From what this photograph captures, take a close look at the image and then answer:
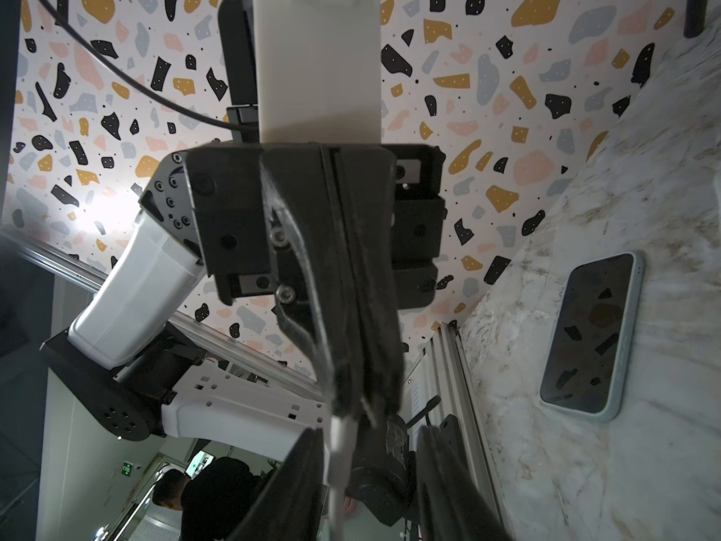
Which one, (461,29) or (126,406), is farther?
(461,29)

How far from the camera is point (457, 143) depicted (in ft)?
1.657

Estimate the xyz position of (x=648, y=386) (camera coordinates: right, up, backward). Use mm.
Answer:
(218, -82, -220)

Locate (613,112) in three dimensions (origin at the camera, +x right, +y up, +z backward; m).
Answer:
(0.394, 0.228, -0.451)

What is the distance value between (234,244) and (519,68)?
1.716 feet

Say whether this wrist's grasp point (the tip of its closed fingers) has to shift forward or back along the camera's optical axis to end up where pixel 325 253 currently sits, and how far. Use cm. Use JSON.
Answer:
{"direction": "back", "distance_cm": 2.8}

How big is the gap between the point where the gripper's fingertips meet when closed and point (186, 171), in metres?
0.101

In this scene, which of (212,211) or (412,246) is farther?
(412,246)

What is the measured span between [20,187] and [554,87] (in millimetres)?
1029

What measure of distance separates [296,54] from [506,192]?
509 mm

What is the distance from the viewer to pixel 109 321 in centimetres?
27.6

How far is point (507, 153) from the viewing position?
497 millimetres

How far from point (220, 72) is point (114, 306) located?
17.10 inches

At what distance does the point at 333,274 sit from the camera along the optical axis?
6.4 centimetres

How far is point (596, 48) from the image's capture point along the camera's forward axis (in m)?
0.427

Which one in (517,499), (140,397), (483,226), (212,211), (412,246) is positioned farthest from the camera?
(483,226)

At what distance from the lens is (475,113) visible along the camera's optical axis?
0.485 m

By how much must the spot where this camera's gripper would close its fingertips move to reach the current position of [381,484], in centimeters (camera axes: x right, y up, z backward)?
(1.8, -15.0, -20.8)

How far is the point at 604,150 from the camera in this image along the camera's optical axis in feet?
1.282

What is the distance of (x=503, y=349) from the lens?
0.402 metres

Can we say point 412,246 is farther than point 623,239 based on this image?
No

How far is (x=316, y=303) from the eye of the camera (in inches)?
2.42

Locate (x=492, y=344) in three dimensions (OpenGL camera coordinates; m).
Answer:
(0.192, -0.100, -0.432)

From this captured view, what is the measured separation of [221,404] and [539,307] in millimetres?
381

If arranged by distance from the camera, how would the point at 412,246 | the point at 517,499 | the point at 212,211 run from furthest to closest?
the point at 517,499
the point at 412,246
the point at 212,211

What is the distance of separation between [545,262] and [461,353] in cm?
19.2

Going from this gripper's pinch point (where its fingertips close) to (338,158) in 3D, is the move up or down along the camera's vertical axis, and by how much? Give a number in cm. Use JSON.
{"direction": "up", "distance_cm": 8.2}
